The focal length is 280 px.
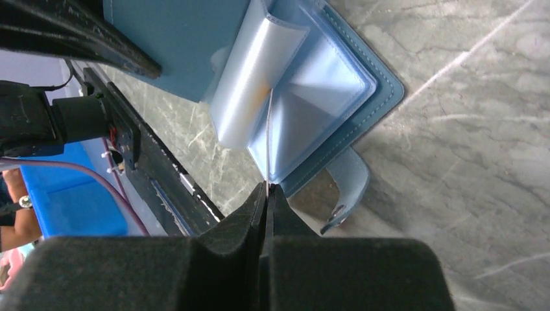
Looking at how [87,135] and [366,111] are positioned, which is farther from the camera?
[87,135]

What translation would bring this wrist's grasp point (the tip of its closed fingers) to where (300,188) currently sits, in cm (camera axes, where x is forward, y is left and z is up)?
(2.9, -1.9, -0.3)

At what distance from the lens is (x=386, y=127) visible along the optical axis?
0.13 metres

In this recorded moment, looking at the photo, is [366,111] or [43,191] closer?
[366,111]

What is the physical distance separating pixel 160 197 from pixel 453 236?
0.33 metres

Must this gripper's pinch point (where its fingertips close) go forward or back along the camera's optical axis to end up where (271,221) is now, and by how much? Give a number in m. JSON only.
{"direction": "back", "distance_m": 0.057}

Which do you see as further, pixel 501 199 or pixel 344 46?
pixel 344 46

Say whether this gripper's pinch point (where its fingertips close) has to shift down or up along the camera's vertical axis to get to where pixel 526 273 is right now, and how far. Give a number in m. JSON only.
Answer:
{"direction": "down", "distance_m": 0.027}

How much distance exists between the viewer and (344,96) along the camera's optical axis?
137mm

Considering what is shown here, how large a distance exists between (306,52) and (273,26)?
0.075 ft

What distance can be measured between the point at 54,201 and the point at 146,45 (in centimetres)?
51.8

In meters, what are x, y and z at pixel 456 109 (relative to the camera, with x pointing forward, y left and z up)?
(0.111, -0.070, 0.018)

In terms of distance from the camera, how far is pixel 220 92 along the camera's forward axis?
0.557ft

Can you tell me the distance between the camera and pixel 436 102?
11.5 centimetres

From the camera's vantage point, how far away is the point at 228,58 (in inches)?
6.36

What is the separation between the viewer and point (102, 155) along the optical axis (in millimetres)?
494

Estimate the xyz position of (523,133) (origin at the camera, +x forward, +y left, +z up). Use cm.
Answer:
(9.8, -8.6, 0.7)

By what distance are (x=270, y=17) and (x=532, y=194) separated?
0.412 ft

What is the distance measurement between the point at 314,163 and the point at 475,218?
80mm

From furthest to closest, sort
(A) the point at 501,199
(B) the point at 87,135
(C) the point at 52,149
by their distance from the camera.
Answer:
(B) the point at 87,135, (C) the point at 52,149, (A) the point at 501,199

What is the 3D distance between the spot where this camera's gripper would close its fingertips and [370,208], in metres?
0.06

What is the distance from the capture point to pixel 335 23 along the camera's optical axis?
0.443ft

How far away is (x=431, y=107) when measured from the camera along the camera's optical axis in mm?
117

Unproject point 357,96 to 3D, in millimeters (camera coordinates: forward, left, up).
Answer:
(134, -37, 28)

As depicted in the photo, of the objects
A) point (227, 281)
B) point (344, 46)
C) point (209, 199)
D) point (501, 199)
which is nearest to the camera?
point (227, 281)

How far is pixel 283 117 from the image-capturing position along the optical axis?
164 mm
